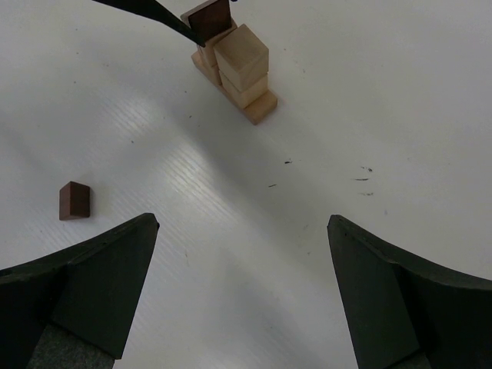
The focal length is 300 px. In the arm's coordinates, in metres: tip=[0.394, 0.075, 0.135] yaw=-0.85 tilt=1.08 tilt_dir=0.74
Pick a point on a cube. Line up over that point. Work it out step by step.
Cube: pixel (243, 98)
Where the gripper would land: (250, 231)
Offset right in the picture: about -0.005 m
Offset up in the picture: about 0.108 m
Picture right, in the arm's axes = (cos(yaw), sin(yaw)) = (cos(-0.85), sin(-0.85)) = (0.660, -0.751)
Picture up, in the arm's axes = (-sin(yaw), cos(yaw)) = (0.751, 0.660)
Move = offset right * picture right + offset up * picture up = -0.005 * (0.660, -0.751) + 0.108 * (0.751, 0.660) = (0.078, 0.075) m
Goal = tip + move = (0.394, 0.075) + (0.078, 0.075) = (0.472, 0.150) m
Distance to move = sqrt(0.078^2 + 0.075^2) = 0.108 m
Already lined up (within 0.02 m)? 0.108 >= 0.02, so no
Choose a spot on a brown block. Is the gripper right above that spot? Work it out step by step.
Brown block: pixel (75, 194)
Where the gripper would land: (250, 231)
Offset right in the picture: about -0.154 m
Offset up in the picture: about 0.031 m
Picture right, in the arm's axes = (cos(yaw), sin(yaw)) = (cos(-0.85), sin(-0.85)) = (0.660, -0.751)
Picture up, in the arm's axes = (-sin(yaw), cos(yaw)) = (0.751, 0.660)
Move = offset right * picture right + offset up * picture up = -0.154 * (0.660, -0.751) + 0.031 * (0.751, 0.660) = (-0.078, 0.136) m
Goal = tip + move = (0.394, 0.075) + (-0.078, 0.136) = (0.316, 0.211) m
Distance to move = sqrt((-0.078)^2 + 0.136^2) = 0.157 m
Lined up (within 0.02 m)? 0.157 >= 0.02, so no
